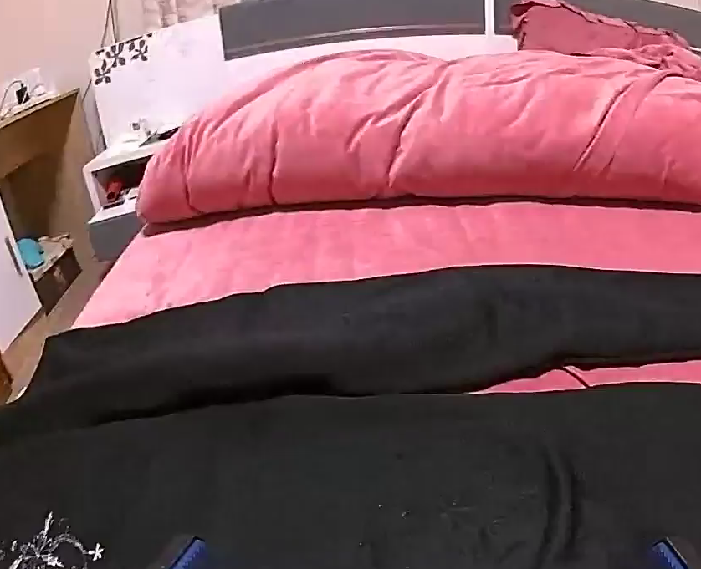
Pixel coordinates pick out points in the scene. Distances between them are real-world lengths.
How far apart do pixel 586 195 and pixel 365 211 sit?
1.091 ft

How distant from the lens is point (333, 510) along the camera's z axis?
0.324 metres

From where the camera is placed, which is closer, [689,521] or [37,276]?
[689,521]

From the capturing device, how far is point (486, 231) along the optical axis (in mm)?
659

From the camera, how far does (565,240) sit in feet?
2.036

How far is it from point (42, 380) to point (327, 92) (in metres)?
0.565

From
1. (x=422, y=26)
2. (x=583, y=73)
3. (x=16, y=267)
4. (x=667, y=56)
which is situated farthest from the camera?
(x=422, y=26)

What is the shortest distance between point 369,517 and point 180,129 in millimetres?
673

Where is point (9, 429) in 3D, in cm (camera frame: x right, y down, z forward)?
(-36.5, 12.7, 44.0)

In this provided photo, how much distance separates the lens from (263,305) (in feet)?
1.781

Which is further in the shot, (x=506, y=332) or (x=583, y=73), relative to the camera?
(x=583, y=73)

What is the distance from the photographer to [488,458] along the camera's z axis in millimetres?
340

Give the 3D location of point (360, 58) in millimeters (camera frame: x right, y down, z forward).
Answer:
(4, -422, 891)

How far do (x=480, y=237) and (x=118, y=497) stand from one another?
508 mm

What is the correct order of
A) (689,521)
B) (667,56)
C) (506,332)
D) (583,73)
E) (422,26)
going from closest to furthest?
(689,521), (506,332), (583,73), (667,56), (422,26)

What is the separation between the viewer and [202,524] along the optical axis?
0.324m

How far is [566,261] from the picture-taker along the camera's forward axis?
571 millimetres

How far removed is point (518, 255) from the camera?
59.3 cm

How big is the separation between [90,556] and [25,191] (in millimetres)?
2290

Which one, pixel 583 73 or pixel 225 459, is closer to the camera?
pixel 225 459

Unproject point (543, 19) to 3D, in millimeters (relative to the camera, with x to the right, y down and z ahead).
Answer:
(628, -982, 1578)

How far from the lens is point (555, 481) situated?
0.312 meters

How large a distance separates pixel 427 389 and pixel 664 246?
16.63 inches
